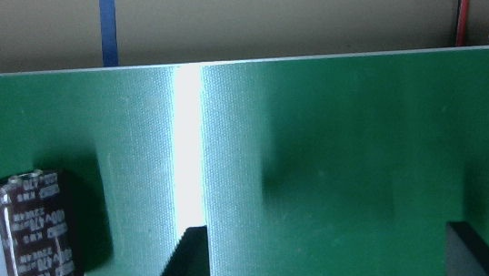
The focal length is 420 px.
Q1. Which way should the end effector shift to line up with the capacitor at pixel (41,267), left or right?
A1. left

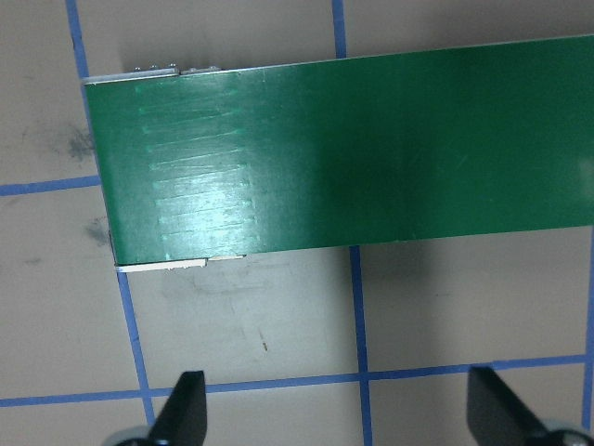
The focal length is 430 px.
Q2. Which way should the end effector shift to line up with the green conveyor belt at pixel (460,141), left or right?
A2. right

